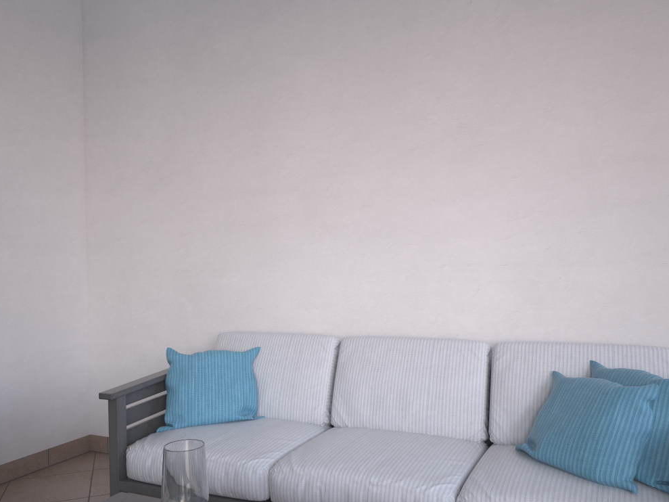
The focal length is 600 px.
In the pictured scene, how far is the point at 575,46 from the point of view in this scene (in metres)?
2.43

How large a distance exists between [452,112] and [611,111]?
0.64m

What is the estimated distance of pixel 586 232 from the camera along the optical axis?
241 centimetres

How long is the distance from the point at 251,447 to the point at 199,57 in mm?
2079

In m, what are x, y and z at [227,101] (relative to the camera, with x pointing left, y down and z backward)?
(0.56, -0.79, -3.16)

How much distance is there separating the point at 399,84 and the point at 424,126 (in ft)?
0.77

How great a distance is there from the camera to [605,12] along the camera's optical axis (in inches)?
93.8

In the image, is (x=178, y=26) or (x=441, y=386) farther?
(x=178, y=26)

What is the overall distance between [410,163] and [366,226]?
358 mm

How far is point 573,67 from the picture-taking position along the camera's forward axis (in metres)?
2.43

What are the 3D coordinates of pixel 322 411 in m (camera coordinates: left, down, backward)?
(0.05, 0.69, -2.58)

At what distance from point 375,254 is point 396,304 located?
0.81ft

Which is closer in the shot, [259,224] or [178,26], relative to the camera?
[259,224]

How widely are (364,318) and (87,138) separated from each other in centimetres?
205

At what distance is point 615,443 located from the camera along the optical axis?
1.79 m

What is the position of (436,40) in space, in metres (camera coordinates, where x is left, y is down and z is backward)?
(-0.46, -0.94, -2.68)

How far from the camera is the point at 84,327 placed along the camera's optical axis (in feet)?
11.7

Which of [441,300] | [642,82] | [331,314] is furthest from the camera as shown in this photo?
[331,314]

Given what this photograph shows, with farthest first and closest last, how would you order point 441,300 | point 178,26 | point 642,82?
point 178,26 → point 441,300 → point 642,82

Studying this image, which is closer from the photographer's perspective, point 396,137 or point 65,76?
point 396,137

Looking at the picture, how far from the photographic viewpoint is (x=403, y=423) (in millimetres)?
2397

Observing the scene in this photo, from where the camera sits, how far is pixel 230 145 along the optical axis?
3.16 m

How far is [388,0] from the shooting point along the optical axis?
2.78m
